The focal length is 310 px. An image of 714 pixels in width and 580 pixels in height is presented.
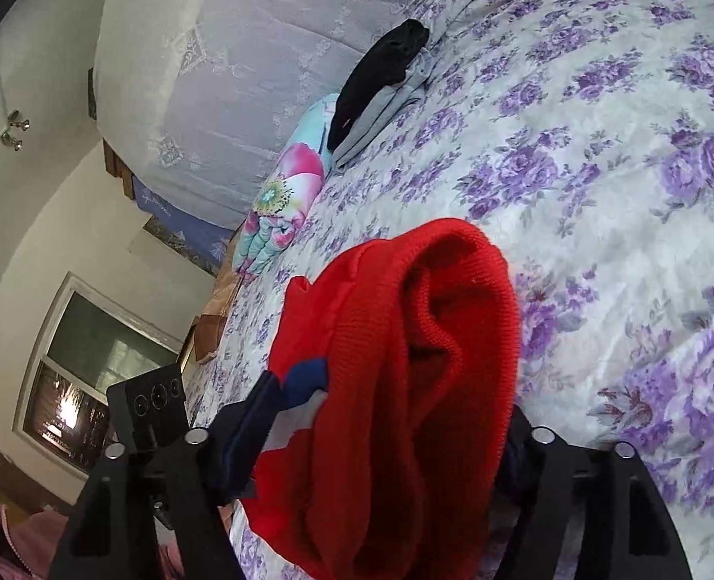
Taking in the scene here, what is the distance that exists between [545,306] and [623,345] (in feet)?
0.118

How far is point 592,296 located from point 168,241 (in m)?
2.142

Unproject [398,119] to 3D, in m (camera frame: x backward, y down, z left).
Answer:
(-0.421, -0.266, -0.062)

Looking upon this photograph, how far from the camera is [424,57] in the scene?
0.403 metres

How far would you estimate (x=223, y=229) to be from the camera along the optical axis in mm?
1441

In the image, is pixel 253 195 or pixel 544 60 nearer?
pixel 544 60

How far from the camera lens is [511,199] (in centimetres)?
14.2

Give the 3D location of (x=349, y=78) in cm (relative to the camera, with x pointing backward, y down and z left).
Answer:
(-49.1, -40.7, 1.9)

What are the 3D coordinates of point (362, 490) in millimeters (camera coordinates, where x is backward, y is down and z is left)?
(-68, 52, -1)

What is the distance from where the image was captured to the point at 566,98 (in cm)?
12.9

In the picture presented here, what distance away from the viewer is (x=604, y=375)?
0.068 m

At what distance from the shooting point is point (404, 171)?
0.285 meters

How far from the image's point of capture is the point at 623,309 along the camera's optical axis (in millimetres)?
70

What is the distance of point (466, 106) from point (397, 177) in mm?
102

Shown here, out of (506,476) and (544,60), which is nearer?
(506,476)

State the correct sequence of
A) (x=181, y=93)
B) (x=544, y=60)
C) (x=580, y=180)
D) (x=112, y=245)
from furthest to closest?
(x=112, y=245)
(x=181, y=93)
(x=544, y=60)
(x=580, y=180)

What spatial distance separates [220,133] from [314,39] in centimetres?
47.7

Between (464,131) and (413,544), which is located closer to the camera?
(413,544)

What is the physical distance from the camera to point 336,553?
68mm

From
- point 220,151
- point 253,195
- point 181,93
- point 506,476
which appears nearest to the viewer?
point 506,476

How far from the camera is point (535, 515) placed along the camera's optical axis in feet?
0.136

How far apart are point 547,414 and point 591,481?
31 millimetres

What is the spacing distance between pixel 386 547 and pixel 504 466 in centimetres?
4.5
